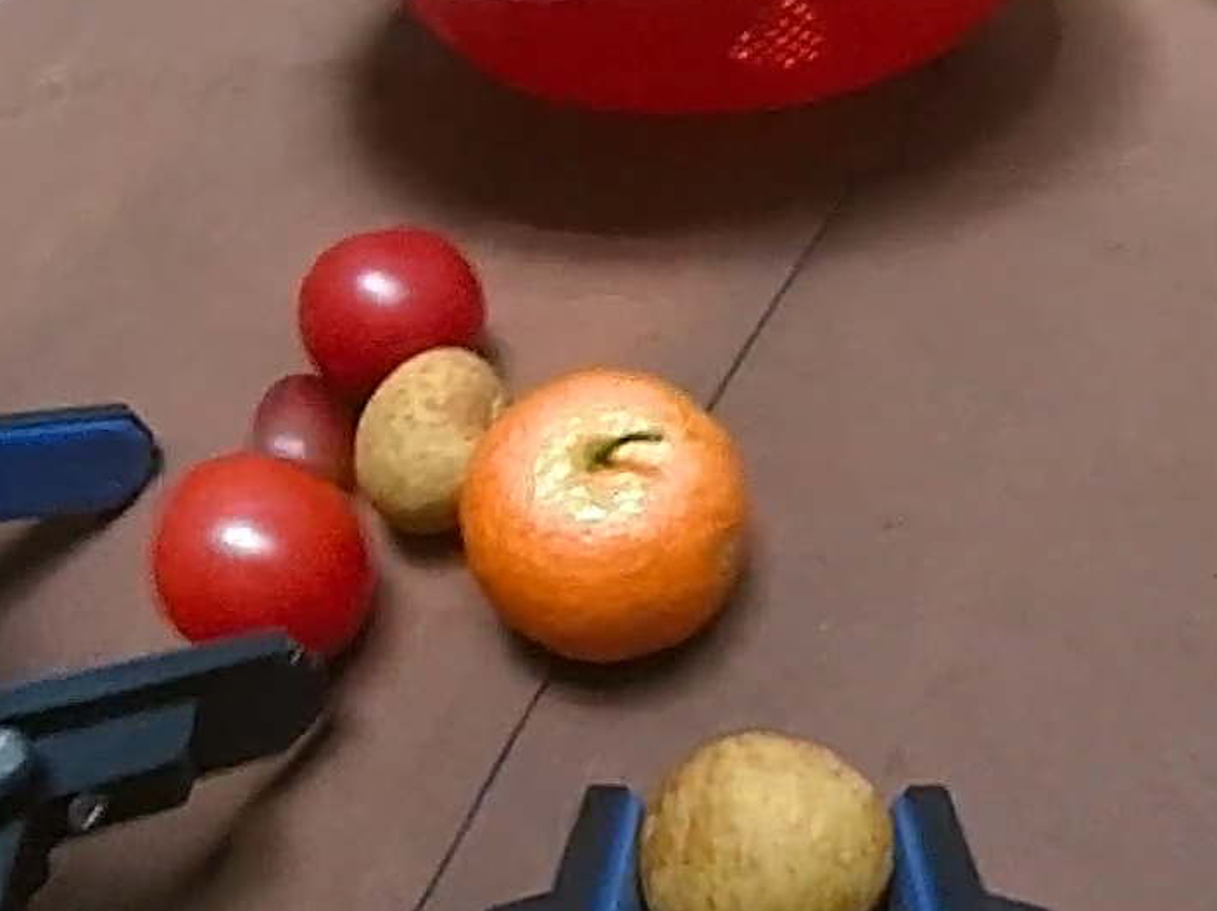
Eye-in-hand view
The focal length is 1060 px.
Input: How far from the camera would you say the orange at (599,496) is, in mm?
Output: 127
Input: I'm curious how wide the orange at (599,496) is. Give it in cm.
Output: 3.7
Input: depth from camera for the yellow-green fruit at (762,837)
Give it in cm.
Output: 10.7
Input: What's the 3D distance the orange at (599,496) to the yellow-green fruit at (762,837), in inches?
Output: 1.8
